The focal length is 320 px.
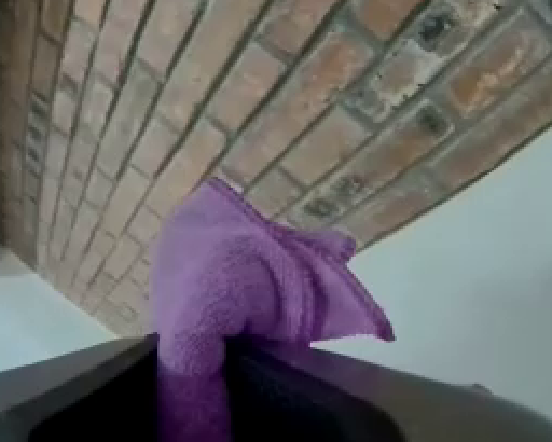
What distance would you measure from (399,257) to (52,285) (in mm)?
1177

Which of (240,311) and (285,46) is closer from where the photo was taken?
(240,311)

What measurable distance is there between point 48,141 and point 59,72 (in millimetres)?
175

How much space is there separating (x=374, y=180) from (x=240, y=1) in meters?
0.25

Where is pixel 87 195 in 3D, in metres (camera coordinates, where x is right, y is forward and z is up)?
(-0.379, 0.585, 0.046)

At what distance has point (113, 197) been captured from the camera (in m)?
0.56

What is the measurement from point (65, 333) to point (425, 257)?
1.18 m

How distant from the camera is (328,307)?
0.396 feet

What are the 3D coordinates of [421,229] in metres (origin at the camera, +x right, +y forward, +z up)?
(0.178, 0.403, -0.013)

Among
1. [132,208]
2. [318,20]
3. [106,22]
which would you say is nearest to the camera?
[318,20]

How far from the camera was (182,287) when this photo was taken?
0.10 meters

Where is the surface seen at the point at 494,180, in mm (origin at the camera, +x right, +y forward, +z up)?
(240, 339, 38)

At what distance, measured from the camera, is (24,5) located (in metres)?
0.32

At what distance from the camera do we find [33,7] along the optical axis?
323 millimetres

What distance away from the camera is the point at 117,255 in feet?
2.31

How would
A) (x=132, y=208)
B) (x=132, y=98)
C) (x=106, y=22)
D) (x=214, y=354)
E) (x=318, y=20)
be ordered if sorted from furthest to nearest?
(x=132, y=208)
(x=132, y=98)
(x=106, y=22)
(x=318, y=20)
(x=214, y=354)

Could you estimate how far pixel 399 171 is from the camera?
381 millimetres

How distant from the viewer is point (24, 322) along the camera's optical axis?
37.30 inches

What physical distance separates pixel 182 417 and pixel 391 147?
0.34m

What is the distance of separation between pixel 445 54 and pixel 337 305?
0.28 meters

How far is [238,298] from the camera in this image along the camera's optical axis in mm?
100

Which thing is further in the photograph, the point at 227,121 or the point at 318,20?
the point at 227,121

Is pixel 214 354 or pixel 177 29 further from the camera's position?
pixel 177 29
